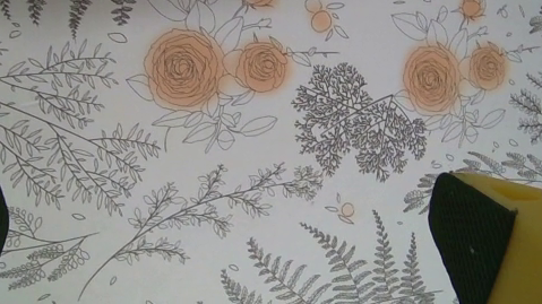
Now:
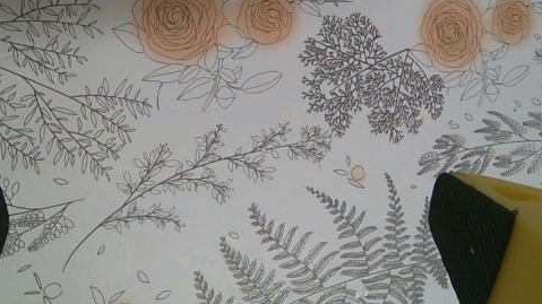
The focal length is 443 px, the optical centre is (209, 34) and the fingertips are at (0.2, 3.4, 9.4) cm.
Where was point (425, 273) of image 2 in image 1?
out of view
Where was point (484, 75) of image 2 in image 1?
[463, 118]
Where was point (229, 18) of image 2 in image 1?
[229, 69]
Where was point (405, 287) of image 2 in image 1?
out of view
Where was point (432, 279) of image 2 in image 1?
out of view
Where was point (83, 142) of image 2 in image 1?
[98, 181]
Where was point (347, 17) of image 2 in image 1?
[335, 67]
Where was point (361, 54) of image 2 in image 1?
[348, 100]
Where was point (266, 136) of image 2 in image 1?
[262, 175]
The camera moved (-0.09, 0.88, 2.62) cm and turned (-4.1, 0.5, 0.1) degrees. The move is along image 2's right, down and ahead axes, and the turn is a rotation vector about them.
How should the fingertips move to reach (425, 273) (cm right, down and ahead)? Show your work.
Same point in image 1: out of view, so can't triangulate
Estimated depth ~ 22.4 cm
Right of the camera ~ 11.0 cm
Down from the camera ~ 12.3 cm
Offset = (right, down, depth) - fingertips = (11.0, 12.3, 22.4) - (0.2, 3.4, 9.4) = (10.8, 8.9, 13.0) cm
Between the fingers? no
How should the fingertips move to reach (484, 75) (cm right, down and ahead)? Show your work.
Same point in image 1: (463, 118)
Lens distortion: small
Corrected for the turn = (463, 118) rotated by (4.1, -0.5, -0.1) degrees = (455, 85)
Disparity in x = 455 - 484 = -29 px
Pixels from centre = 455 - 209 = 246 px
Depth = (focal length * move right - pixels from centre * move ahead) / disparity = (443 * (-0.09) - 246 * 2.62) / (-29) = (-39.87 - 644.52) / (-29) = -684.39 / (-29) = 23.6 cm
Right of the camera ~ 14.8 cm
Down from the camera ~ 2.2 cm
Offset = (right, down, depth) - fingertips = (14.8, 2.2, 23.6) - (0.2, 3.4, 9.4) = (14.6, -1.2, 14.2) cm
Between the fingers? no
